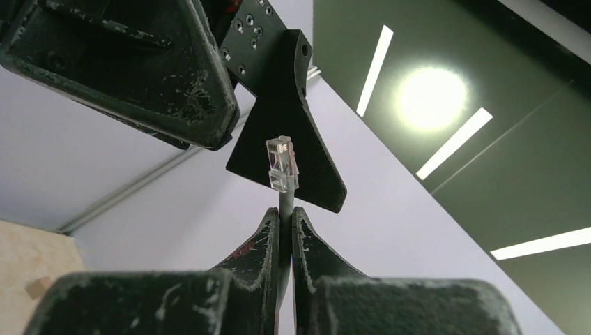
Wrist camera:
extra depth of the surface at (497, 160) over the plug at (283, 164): 1.235 m
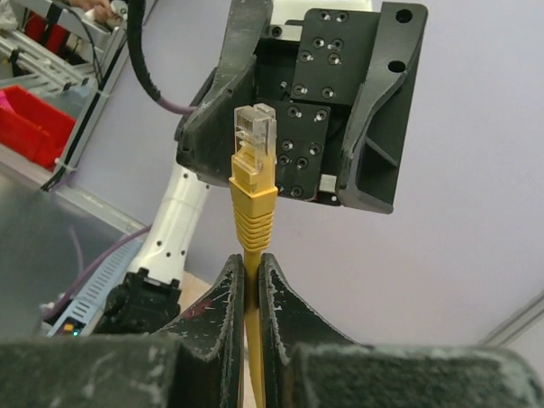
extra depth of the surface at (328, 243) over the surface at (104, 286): 0.191 m
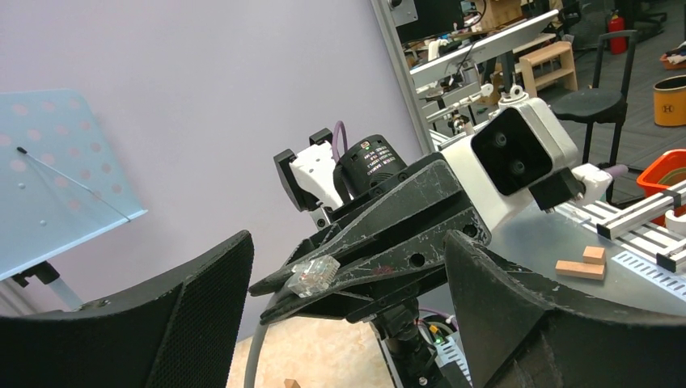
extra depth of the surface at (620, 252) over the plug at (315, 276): 0.521 m
